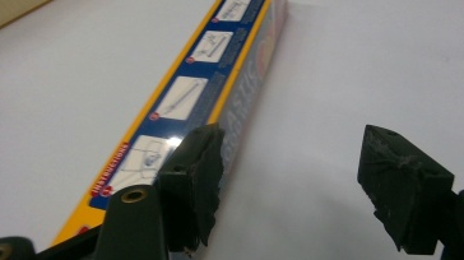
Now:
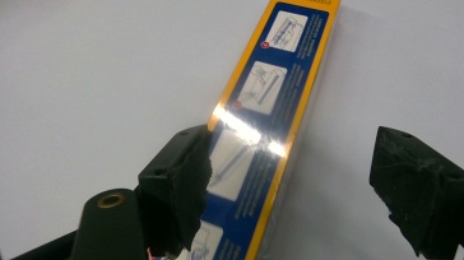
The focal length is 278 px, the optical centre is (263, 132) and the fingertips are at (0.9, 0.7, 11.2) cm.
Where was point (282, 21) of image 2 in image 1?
[230, 3]
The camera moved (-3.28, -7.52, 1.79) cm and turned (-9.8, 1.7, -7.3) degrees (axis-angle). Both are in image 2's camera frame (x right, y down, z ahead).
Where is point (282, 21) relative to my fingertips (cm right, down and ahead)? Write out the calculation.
In image 1: (230, 3)
Lens distortion: small
With the camera's turn undone = (230, 3) rotated by (9.8, -1.7, 7.3) degrees = (239, -65)
Shift in y = -65 - 21 = -86 px
Pixels from centre = -65 - 132 = -197 px
Depth = (focal length * move down - pixels from centre * move ahead) / shift = (278 * (-7.52) - (-197) * 1.79) / (-86) = (-2090.56 - (-352.63)) / (-86) = -1737.93 / (-86) = 20.2 cm
Right of the camera = (x - centre x) * depth / focal length = (282 - 263) * 20.2 / 278 = 1.4 cm
Down from the camera = (y - centre y) * depth / focal length = (21 - 132) * 20.2 / 278 = -8.1 cm
Offset = (right, down, depth) - fingertips = (1.4, -8.1, 20.2) - (0.9, 0.7, 11.2) = (0.5, -8.8, 9.0) cm
If I closed now, would that point be between the fingertips? no
